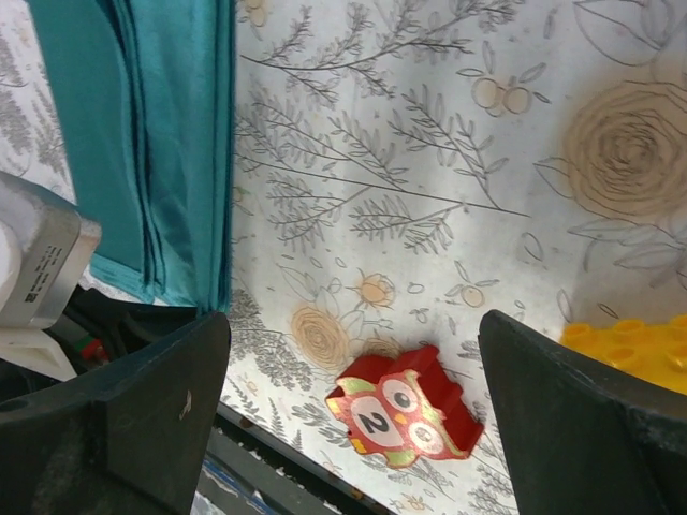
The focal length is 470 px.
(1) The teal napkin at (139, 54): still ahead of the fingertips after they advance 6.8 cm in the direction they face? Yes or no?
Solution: yes
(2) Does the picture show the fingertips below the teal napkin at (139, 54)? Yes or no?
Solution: yes
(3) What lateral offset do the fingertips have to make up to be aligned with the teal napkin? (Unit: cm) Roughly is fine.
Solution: 11 cm to the left
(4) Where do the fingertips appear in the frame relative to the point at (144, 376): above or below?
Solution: above
